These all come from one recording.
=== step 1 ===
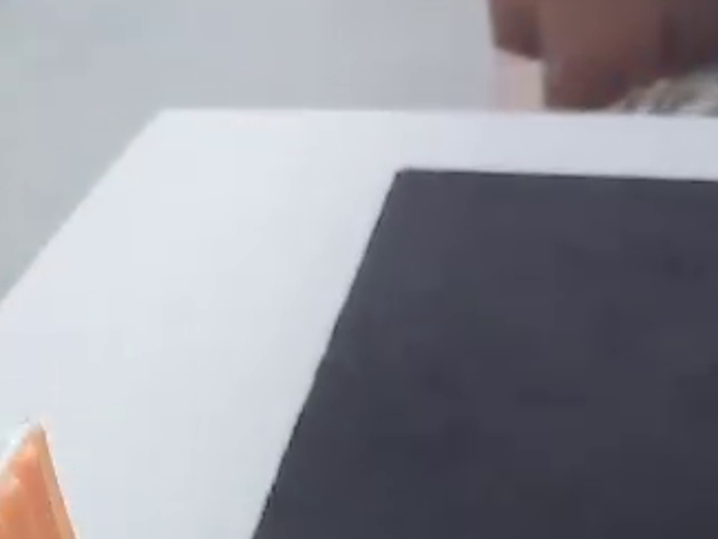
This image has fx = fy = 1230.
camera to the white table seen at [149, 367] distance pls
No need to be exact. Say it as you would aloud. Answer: seventy-six centimetres
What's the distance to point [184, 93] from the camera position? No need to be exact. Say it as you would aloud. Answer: three hundred thirty centimetres
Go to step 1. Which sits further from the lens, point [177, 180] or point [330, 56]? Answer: point [330, 56]
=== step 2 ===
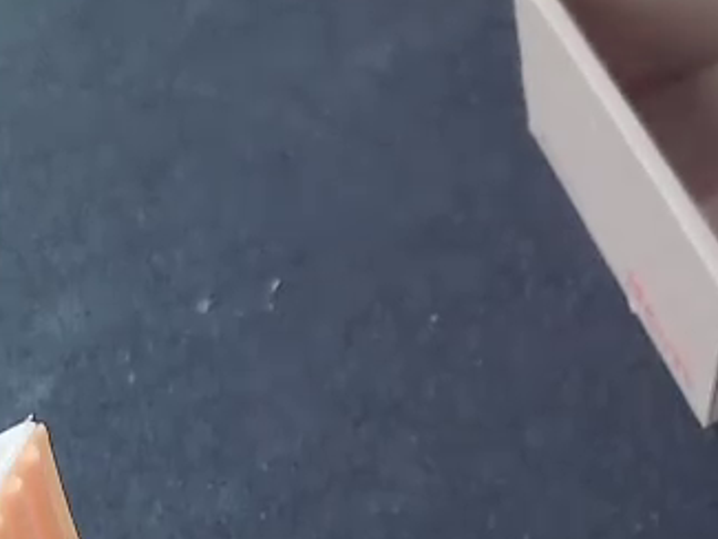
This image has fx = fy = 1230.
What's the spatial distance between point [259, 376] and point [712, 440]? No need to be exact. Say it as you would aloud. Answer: fifteen centimetres
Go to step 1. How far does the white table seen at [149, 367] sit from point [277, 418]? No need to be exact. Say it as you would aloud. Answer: eleven centimetres
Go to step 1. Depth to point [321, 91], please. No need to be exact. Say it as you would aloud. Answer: three hundred twenty-one centimetres
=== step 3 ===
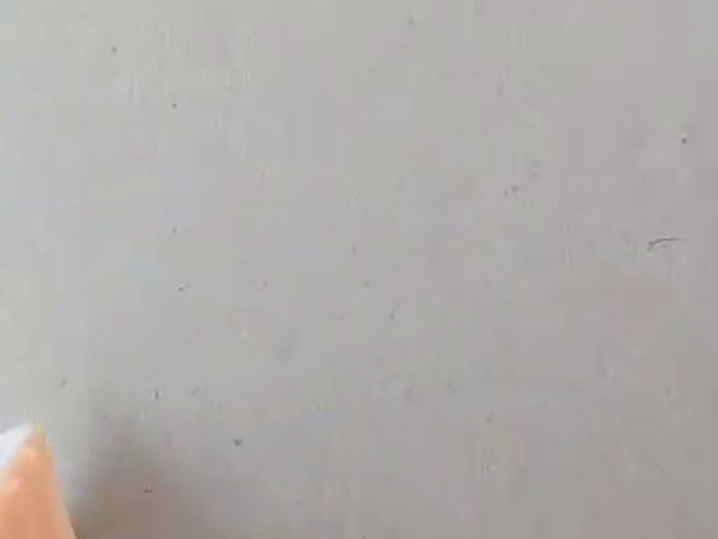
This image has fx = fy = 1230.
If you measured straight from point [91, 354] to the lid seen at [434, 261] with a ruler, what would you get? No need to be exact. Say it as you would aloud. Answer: four centimetres
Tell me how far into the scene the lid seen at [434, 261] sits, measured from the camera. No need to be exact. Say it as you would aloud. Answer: thirteen centimetres
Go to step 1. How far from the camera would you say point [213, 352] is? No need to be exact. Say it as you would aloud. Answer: seventy-seven centimetres
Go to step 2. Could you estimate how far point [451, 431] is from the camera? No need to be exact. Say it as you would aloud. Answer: thirty-eight centimetres
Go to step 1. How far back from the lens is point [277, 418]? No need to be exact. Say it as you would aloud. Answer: seventy centimetres
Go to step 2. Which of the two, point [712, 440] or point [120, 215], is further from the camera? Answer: point [120, 215]
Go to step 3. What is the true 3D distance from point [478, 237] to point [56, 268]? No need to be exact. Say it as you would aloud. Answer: five centimetres
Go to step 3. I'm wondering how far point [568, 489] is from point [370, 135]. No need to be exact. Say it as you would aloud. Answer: five centimetres
